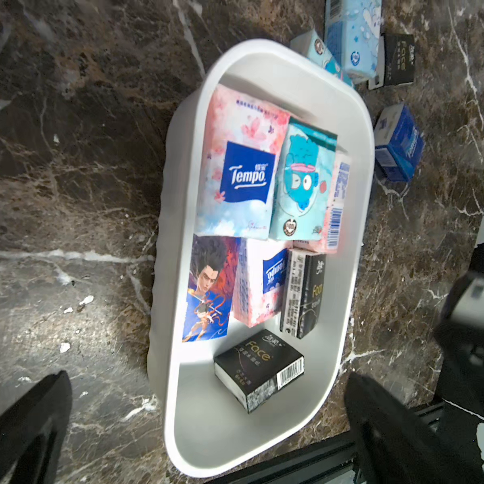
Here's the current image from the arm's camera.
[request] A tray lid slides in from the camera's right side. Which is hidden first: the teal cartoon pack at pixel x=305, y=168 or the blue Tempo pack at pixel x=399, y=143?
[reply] The blue Tempo pack
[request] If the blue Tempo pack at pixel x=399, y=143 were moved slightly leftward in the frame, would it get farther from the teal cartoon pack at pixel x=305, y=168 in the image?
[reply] No
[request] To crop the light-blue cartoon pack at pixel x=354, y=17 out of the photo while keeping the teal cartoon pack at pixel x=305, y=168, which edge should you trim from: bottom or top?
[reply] Top
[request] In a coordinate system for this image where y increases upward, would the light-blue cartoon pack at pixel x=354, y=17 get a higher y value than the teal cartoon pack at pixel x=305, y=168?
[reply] Yes
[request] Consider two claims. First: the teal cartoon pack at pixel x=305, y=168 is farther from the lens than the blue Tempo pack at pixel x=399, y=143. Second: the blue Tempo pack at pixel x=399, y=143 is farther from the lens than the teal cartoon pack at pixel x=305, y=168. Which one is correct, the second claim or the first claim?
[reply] The second claim
